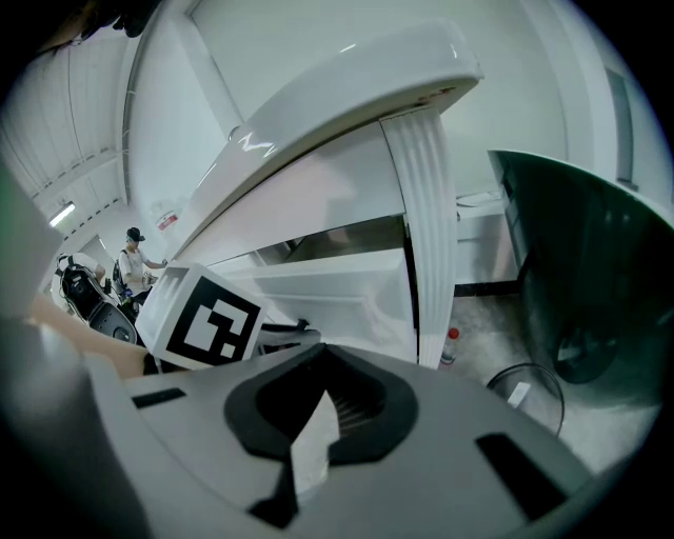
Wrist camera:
distance between pixel x=308, y=143 and pixel x=395, y=186 (inches): 3.6
closest to lens, pixel x=431, y=251 or pixel x=308, y=143: pixel x=308, y=143
pixel x=395, y=186 distance from lens (inches): 5.3
